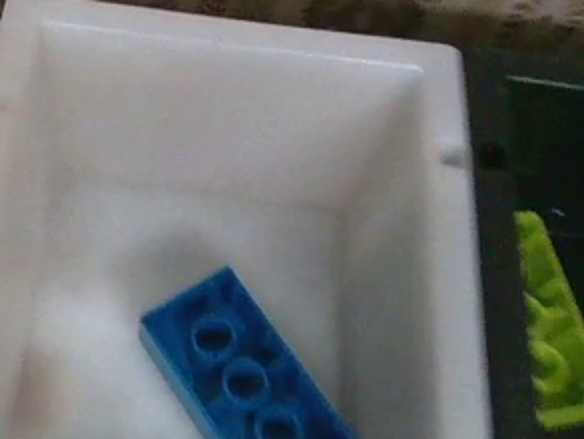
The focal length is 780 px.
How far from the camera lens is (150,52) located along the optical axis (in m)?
0.202

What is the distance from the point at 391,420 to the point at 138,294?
91 millimetres

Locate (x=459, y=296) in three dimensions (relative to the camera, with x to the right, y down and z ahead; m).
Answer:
(0.037, 0.017, 0.183)

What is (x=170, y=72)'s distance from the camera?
0.208 meters

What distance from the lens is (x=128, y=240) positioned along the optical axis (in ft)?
0.828

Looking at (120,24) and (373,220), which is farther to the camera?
(373,220)

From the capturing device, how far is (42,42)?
19.4cm

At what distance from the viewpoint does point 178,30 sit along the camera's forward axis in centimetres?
20.1

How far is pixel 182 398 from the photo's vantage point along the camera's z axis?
220mm

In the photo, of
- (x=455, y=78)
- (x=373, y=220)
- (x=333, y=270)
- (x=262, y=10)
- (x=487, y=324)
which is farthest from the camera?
(x=262, y=10)

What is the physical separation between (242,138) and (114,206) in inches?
2.11

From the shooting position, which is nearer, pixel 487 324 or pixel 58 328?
pixel 487 324

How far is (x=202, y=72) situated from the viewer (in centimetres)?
20.9

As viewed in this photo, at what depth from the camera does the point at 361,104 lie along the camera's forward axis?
217mm

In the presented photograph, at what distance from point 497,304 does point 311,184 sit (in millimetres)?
87

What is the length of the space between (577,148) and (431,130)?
0.059m

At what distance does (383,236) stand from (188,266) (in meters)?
0.067

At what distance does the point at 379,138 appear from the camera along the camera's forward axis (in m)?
0.228

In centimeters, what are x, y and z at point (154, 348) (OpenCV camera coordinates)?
(-4.0, 3.7, 22.0)

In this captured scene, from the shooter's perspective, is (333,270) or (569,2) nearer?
(333,270)

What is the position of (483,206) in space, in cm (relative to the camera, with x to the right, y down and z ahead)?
(4.5, -0.3, 19.5)

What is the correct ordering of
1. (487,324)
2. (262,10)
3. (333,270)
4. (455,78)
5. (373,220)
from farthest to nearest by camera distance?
(262,10) > (333,270) > (373,220) > (455,78) > (487,324)

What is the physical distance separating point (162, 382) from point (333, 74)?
0.104 m
